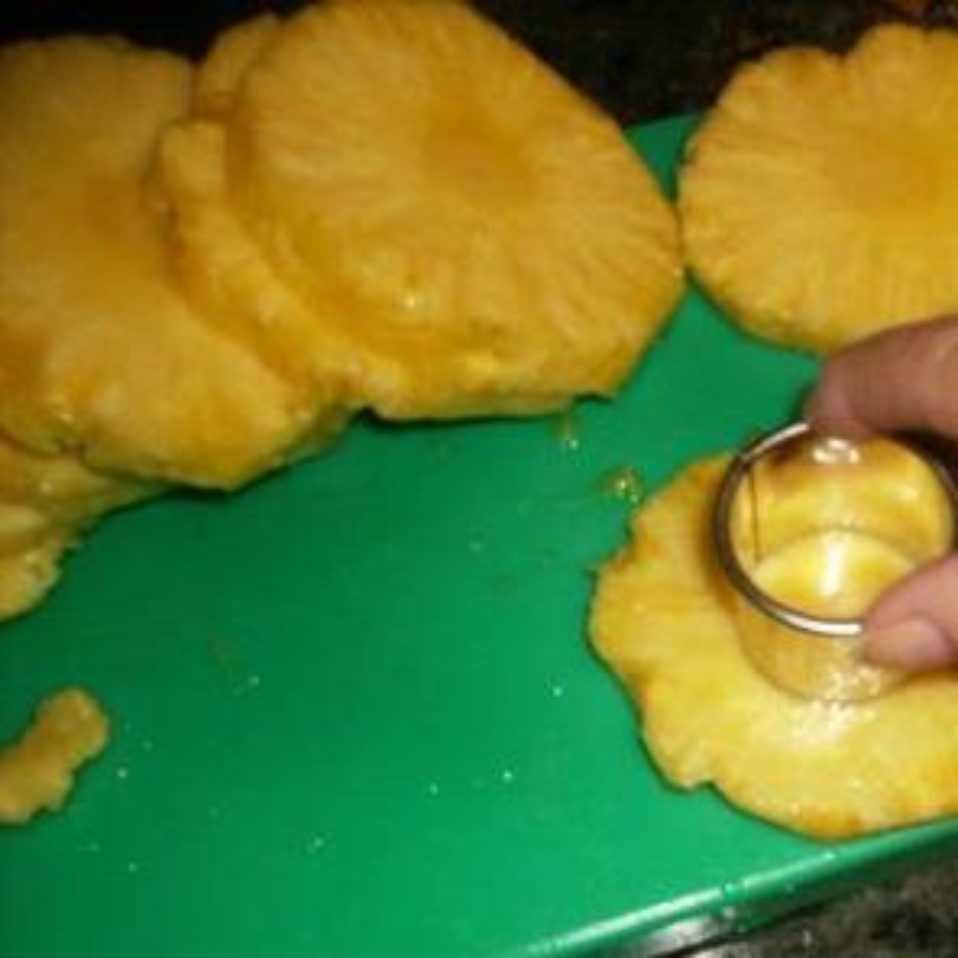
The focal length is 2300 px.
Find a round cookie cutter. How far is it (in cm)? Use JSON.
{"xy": [788, 623], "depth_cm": 41.1}
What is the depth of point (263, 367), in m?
0.44
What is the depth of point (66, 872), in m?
0.43
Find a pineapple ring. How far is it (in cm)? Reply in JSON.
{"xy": [784, 729], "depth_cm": 44.3}
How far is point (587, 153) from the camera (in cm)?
48.3
